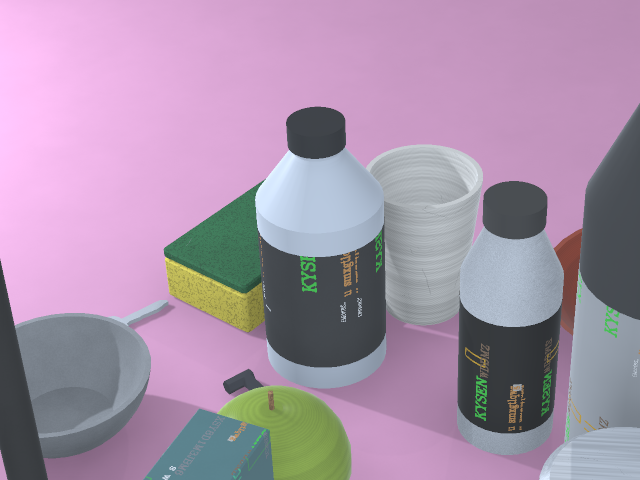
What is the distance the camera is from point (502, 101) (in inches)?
39.50

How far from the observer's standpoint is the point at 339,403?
744mm

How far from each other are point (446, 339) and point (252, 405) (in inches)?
6.84

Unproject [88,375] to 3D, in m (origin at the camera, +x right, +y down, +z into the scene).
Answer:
(-0.128, 0.075, 0.758)

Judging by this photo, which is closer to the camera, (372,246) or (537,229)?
(537,229)

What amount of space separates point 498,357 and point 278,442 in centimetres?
11.9

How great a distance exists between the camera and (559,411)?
731 mm

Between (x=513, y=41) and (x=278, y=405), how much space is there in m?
0.52

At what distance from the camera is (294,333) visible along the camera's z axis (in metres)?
0.74

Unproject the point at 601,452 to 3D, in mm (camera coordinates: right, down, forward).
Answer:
(113, 85, 550)

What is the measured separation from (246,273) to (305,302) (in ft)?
0.24

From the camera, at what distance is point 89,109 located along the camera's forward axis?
101.9 centimetres

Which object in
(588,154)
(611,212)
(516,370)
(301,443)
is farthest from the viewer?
(588,154)

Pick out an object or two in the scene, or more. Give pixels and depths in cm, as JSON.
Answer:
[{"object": "bowl", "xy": [82, 378], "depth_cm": 75.8}, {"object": "cup", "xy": [426, 231], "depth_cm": 74.7}]

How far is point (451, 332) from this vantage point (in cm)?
78.9

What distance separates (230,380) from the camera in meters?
0.75

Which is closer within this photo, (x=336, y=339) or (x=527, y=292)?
(x=527, y=292)

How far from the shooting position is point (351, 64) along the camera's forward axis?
1.06 metres
